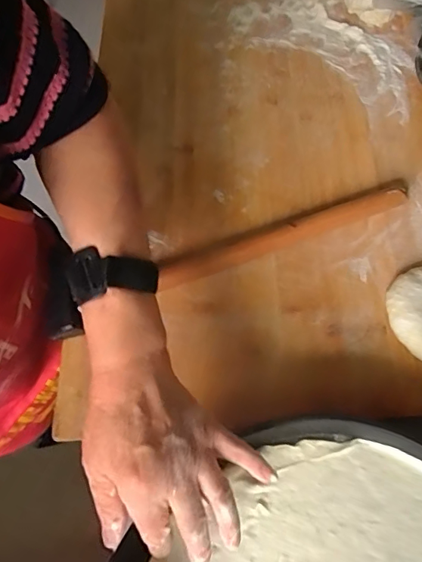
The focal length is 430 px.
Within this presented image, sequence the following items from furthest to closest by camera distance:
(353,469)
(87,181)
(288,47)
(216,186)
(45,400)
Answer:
(45,400)
(288,47)
(216,186)
(353,469)
(87,181)

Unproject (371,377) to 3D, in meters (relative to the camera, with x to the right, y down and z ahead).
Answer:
(0.155, 0.091, 0.416)

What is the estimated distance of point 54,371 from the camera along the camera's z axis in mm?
664

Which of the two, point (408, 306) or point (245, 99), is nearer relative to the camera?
point (408, 306)

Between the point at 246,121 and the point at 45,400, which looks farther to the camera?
the point at 45,400

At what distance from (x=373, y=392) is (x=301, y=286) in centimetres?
12.2

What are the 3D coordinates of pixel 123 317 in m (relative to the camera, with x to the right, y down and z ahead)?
(-0.058, 0.023, 0.309)

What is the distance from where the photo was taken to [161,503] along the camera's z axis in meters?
0.307

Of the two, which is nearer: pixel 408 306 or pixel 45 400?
pixel 408 306

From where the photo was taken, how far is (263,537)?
1.184 feet

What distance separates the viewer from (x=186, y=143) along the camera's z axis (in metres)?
0.515

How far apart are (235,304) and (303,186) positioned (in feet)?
0.521

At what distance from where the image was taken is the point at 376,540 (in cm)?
35.1

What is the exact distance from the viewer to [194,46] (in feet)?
1.809

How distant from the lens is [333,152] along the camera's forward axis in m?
0.491

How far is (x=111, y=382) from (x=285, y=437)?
0.159m

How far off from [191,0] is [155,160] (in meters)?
0.268

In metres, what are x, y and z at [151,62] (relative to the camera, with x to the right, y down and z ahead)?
(-0.079, -0.290, 0.551)

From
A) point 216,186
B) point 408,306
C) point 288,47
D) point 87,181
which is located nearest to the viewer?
point 87,181

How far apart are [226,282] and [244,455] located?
17.5 cm

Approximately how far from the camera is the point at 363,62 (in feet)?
1.738

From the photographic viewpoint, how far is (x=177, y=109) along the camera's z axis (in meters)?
0.528
